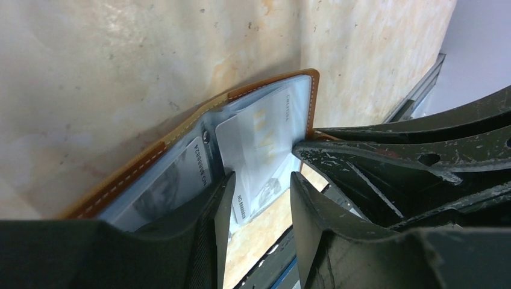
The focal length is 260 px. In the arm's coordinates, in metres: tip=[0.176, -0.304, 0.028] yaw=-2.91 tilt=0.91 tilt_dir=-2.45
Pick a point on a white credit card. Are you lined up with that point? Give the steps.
White credit card: at (254, 135)
Where the gripper would land, going straight down: (245, 170)
Gap right in the image ≈ 0.007 m
Gap up in the image ≈ 0.022 m
Image right, in the arm's axes = (cos(yaw), sin(yaw)) = (cos(-2.91), sin(-2.91)) = (-0.973, -0.230)
Image up, in the arm's axes = (-sin(yaw), cos(yaw)) = (0.230, -0.973)
Move = gap right · image right + gap up · image up = 0.007 · (-0.973, -0.230) + 0.022 · (0.230, -0.973) = (-0.002, -0.023) m
Target = tip + move = (0.176, -0.304) + (-0.002, -0.023) = (0.174, -0.327) m
Distance to move = √((-0.002)² + (-0.023)²) = 0.023 m
Lined up (within 0.02 m)? 0.023 ≥ 0.02, so no
